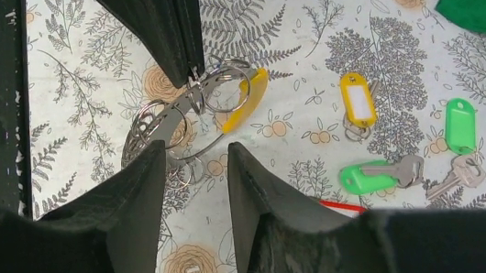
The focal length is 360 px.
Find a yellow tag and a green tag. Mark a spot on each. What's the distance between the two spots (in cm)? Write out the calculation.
Yellow tag: at (356, 94), depth: about 29.2 cm
Green tag: at (460, 113), depth: about 29.0 cm
Offset across the image: about 8.7 cm
Depth offset = 29.2 - 29.0 = 0.2 cm
Straight-line distance = sqrt(offset across the image^2 + depth offset^2) = sqrt(8.7^2 + 0.2^2) = 8.7 cm
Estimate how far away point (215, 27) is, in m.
0.313
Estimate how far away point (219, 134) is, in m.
0.283
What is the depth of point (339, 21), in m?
0.318
